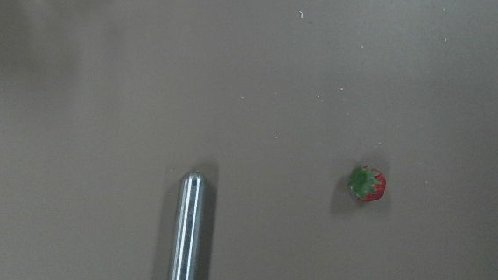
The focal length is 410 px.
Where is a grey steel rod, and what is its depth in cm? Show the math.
Location: (193, 183)
Edges: (173, 242), (199, 245)
Apparent span = √((199 − 173)² + (245 − 242)²) = 26 px
True span ≈ 2.2 cm
Distance = focal length × true span / apparent span = 410 × 2.2 / 26 = 34.7 cm
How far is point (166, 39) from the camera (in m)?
0.39
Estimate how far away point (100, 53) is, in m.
0.38
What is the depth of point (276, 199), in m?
0.37
